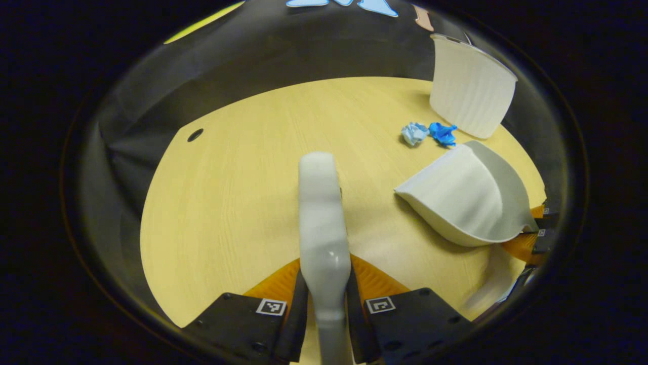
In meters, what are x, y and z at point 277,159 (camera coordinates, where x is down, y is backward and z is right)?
(-0.045, -0.234, -0.070)

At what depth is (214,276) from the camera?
14.0cm

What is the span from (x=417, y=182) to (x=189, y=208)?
350 mm

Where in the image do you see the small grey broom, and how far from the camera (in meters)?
(321, 212), 0.122 meters

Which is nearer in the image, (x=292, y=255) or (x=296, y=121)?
(x=292, y=255)

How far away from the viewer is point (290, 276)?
0.329 ft

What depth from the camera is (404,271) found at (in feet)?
0.436

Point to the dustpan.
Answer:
[468,197]

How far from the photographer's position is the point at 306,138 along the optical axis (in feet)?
0.839

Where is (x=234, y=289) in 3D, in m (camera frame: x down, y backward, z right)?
(0.140, -0.132, -0.106)

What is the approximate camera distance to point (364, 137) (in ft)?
0.811

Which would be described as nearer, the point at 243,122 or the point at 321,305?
the point at 321,305

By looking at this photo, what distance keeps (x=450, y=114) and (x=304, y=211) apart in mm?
371

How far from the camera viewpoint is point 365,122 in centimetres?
27.0

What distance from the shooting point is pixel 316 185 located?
0.445ft

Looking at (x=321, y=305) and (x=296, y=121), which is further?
(x=296, y=121)

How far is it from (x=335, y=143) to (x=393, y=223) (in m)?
0.158

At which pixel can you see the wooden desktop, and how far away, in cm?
(243, 168), 23.1 cm

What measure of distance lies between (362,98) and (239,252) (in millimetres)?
417

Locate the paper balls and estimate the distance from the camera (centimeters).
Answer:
[443, 134], 21.7 centimeters

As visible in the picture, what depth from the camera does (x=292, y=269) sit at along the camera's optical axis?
4.31 inches
